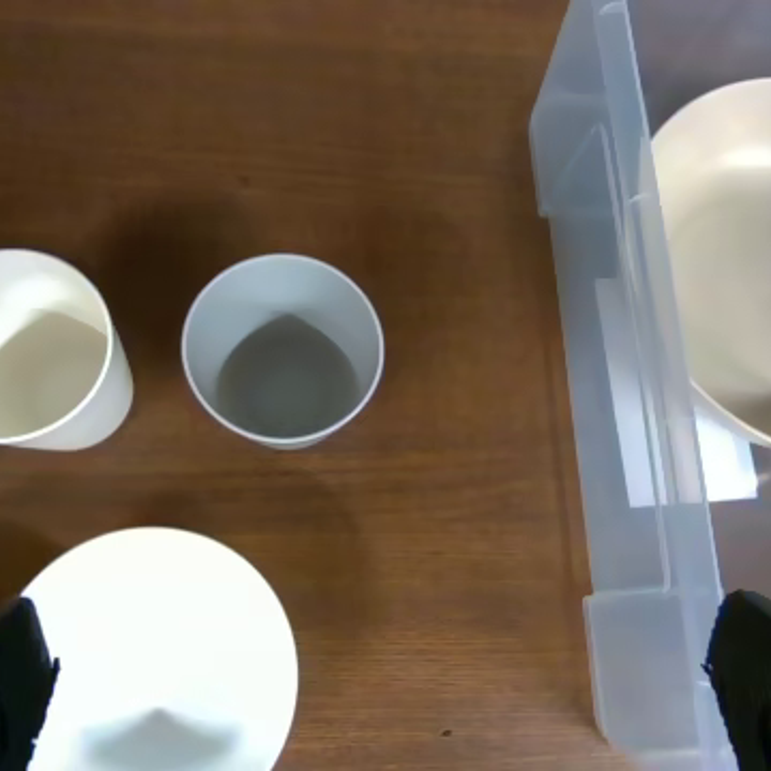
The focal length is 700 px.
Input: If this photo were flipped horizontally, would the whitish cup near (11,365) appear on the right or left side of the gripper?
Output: right
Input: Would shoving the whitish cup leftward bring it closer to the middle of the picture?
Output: no
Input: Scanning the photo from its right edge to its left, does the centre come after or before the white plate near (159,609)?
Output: before
